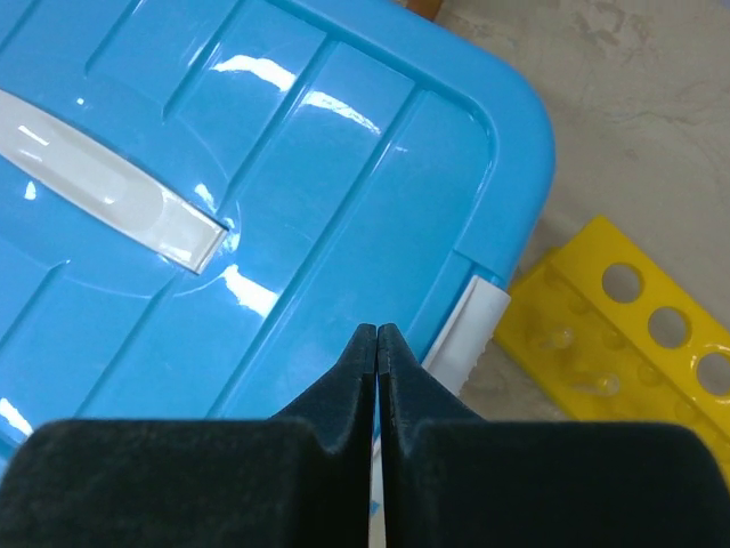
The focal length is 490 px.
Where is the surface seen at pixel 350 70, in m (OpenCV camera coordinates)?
(-0.006, -0.084, 0.204)

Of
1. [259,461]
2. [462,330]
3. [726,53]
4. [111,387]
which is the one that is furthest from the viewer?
[726,53]

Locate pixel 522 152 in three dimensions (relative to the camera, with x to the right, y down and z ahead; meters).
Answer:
(0.060, -0.046, 0.185)

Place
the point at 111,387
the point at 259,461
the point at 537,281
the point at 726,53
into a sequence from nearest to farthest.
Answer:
the point at 259,461
the point at 111,387
the point at 537,281
the point at 726,53

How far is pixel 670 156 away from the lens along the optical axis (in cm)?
35.0

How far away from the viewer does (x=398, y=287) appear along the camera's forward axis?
0.608 feet

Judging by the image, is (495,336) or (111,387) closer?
(111,387)

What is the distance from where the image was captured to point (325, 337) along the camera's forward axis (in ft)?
0.60

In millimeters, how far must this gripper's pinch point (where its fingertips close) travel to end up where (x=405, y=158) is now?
80

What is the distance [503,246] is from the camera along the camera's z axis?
0.587ft

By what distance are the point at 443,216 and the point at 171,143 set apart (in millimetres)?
117

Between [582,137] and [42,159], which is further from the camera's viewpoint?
[582,137]

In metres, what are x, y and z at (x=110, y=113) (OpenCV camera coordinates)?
(-0.109, -0.068, 0.214)

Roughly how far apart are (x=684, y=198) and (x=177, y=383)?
1.152ft

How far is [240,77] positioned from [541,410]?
271 millimetres

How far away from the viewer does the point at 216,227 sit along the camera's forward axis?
0.650 feet

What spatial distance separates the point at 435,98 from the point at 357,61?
36 millimetres

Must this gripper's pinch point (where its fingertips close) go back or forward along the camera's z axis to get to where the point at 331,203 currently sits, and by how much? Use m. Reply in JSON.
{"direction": "forward", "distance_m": 0.047}

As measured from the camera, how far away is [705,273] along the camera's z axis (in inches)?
13.04

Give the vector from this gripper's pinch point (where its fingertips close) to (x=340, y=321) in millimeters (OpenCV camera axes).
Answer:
(-13, 0, 36)

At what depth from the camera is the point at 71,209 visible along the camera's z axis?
0.676ft

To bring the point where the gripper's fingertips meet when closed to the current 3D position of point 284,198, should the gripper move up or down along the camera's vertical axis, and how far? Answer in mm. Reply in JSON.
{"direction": "up", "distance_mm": 48}

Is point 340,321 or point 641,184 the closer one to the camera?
point 340,321

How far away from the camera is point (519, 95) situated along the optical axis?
0.19 m

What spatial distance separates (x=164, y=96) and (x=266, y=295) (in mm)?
98

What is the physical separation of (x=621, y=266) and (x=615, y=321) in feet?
0.12

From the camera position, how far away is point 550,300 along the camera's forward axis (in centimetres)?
32.8
